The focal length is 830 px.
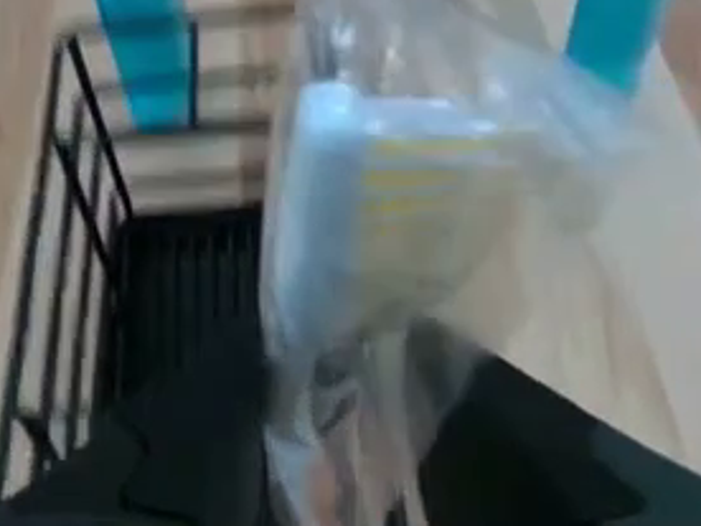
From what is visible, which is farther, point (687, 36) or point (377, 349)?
point (687, 36)

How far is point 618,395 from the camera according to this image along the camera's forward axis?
0.881 ft

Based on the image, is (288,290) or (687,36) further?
(687,36)

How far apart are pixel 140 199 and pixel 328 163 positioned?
0.238m

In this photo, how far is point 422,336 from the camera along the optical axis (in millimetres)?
98

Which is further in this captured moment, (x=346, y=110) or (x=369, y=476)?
(x=369, y=476)

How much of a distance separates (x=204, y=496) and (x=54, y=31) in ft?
1.140

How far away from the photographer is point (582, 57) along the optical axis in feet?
1.063

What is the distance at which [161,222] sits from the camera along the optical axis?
0.972 ft

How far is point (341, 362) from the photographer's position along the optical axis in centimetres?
9.7

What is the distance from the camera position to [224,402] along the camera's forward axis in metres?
0.078

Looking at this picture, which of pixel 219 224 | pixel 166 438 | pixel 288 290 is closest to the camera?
pixel 166 438

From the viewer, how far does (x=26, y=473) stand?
24.9cm

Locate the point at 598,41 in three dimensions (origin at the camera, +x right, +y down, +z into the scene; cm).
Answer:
(9.1, -8.3, 31.5)

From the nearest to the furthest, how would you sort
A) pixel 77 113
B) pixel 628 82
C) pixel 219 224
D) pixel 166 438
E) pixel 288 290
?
pixel 166 438
pixel 288 290
pixel 77 113
pixel 219 224
pixel 628 82

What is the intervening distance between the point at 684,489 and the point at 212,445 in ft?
0.122

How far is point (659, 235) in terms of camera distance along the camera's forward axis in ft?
0.991

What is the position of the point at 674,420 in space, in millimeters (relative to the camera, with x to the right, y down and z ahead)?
(96, 47, 264)

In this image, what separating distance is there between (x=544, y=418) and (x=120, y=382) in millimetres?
207

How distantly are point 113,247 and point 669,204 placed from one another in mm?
199

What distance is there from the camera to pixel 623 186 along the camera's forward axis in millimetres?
313

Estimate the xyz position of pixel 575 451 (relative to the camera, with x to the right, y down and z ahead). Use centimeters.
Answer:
(1.8, 1.6, 7.3)

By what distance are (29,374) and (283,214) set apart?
0.209 meters
